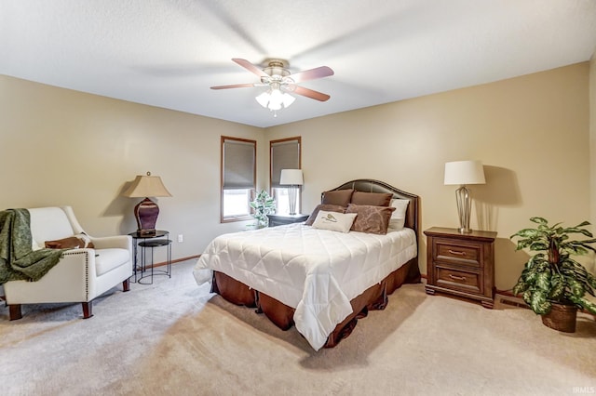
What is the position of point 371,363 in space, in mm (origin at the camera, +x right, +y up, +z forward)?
(527, -1199, 2004)

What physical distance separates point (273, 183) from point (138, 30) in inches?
151

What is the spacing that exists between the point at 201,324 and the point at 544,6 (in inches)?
144

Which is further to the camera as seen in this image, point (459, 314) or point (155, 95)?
point (155, 95)

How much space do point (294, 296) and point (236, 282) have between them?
36.2 inches

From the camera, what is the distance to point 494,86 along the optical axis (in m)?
3.29

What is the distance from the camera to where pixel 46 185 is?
3412 mm

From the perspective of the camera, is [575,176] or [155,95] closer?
[575,176]

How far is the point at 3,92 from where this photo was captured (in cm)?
311

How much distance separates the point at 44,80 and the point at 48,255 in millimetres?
2105

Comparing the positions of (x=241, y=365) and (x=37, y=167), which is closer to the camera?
(x=241, y=365)

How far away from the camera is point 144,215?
3.88 meters

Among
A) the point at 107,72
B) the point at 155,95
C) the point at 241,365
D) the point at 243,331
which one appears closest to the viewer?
the point at 241,365

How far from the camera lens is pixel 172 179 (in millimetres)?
4566

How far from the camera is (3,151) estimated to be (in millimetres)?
3129

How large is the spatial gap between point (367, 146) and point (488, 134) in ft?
5.20

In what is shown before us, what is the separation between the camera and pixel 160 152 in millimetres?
4422

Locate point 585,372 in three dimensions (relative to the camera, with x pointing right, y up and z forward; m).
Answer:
(1.97, -1.20, 1.91)

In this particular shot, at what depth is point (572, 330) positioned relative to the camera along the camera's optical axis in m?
2.40

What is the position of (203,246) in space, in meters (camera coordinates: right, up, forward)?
(-1.70, -0.88, 5.00)

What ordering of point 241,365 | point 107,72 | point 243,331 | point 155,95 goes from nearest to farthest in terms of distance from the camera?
1. point 241,365
2. point 243,331
3. point 107,72
4. point 155,95

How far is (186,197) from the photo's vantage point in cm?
475

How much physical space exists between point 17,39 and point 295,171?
3.64 m
